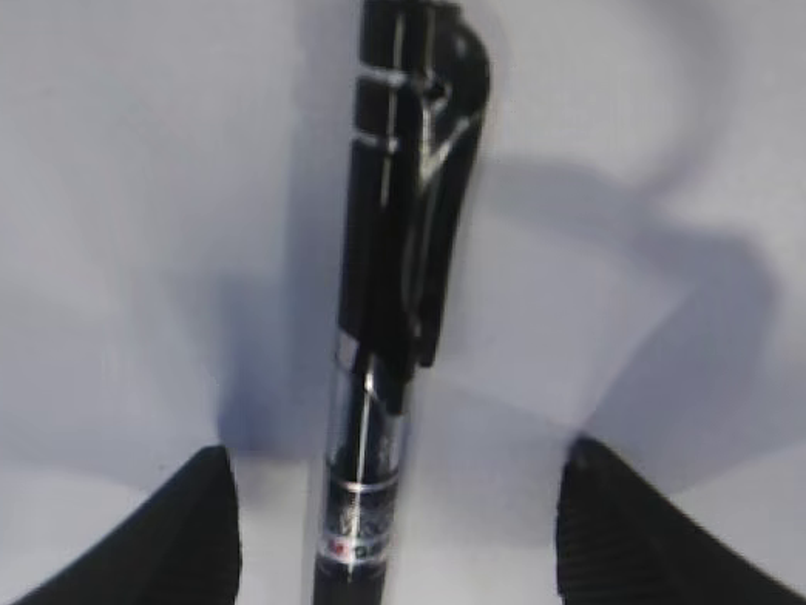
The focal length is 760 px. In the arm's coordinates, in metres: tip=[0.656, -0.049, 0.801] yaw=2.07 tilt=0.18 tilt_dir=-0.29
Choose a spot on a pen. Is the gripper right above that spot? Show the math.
Pen: at (423, 85)
Spot straight below the gripper: (394, 467)
Offset right in the image ≈ 0.003 m
Offset up in the image ≈ 0.062 m
Image right, in the arm's axes = (cos(yaw), sin(yaw)) = (cos(2.07), sin(2.07)) = (-0.479, 0.878)
Image up, in the arm's axes = (-sin(yaw), cos(yaw)) = (-0.878, -0.479)
Move = offset right × image right + offset up × image up = 0.003 × (-0.479, 0.878) + 0.062 × (-0.878, -0.479) = (-0.056, -0.027) m
Goal = tip + move = (0.656, -0.049) + (-0.056, -0.027) = (0.600, -0.076) m
Distance to move = √((-0.056)² + (-0.027)²) = 0.062 m
Lined up (within 0.02 m)? 0.062 ≥ 0.02, so no
